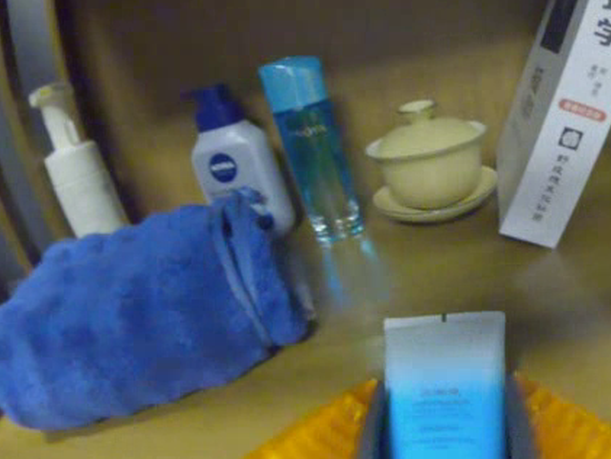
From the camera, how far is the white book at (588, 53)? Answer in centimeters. Roughly 17.8cm.
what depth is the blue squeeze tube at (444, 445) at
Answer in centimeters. Roughly 11.1cm.
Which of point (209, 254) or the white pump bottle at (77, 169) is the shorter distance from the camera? Point (209, 254).
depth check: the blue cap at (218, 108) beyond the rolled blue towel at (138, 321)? Yes.
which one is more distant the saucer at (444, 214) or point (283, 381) The saucer at (444, 214).
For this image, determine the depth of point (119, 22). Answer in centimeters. Roughly 35.5cm.
